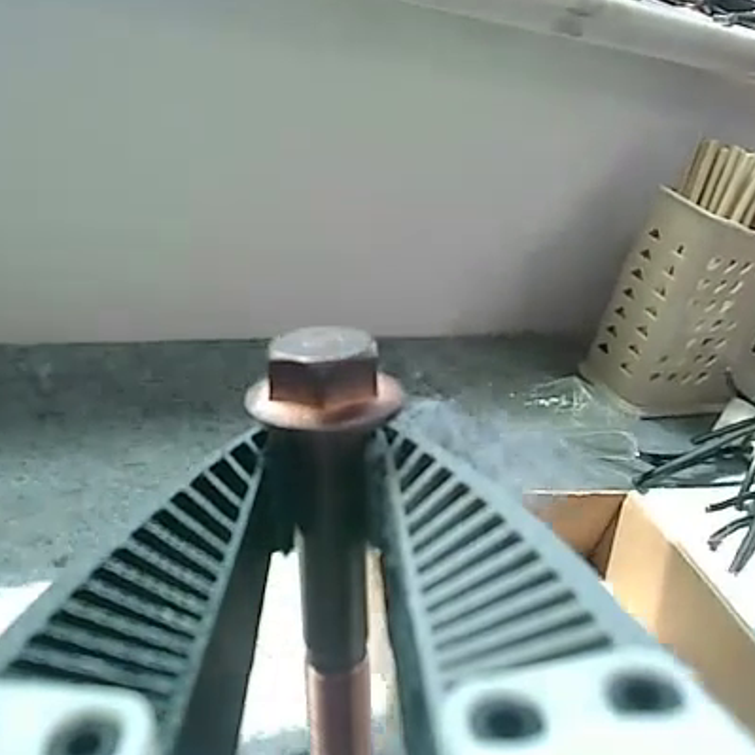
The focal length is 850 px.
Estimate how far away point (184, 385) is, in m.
0.511
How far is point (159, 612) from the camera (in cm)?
9.0
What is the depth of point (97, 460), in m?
0.432
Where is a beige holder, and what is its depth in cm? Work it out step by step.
Location: (712, 292)
Opposite edges: (657, 414), (748, 229)
Apparent span = √((748 - 657)² + (414 - 229)²) = 206 px
Actual span ≈ 15.6 cm
Depth = focal length × actual span / apparent span = 850 × 15.6 / 206 = 64.4 cm
